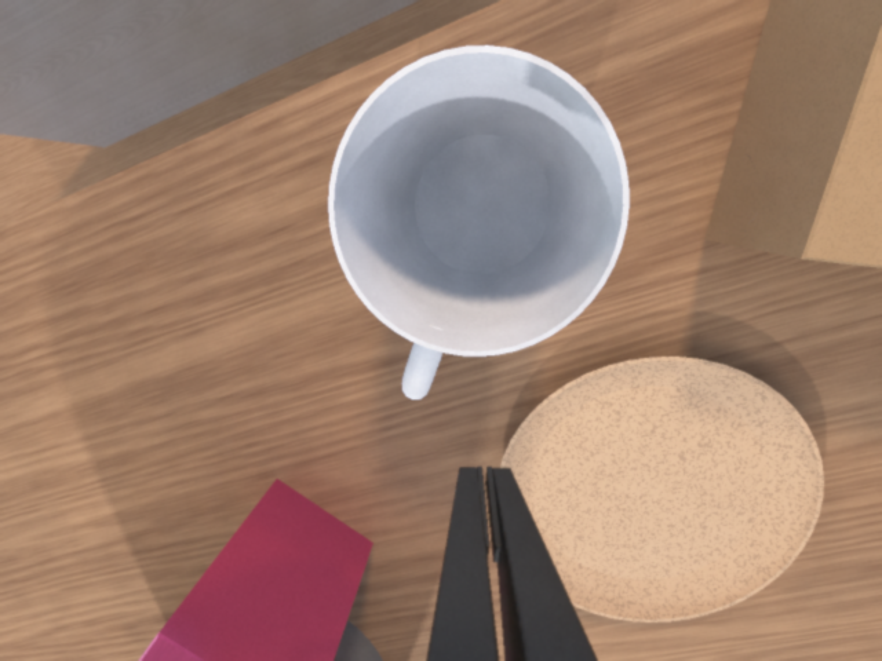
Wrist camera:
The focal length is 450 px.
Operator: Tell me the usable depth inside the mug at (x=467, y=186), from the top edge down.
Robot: 9.3 cm
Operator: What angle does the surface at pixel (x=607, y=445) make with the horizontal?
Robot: 0°
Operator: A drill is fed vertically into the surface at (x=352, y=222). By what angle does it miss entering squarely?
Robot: 89°
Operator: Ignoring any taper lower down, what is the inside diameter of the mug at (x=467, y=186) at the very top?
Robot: 7.4 cm
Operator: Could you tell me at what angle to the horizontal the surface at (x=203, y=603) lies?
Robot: 90°
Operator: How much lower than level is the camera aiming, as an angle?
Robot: 72°
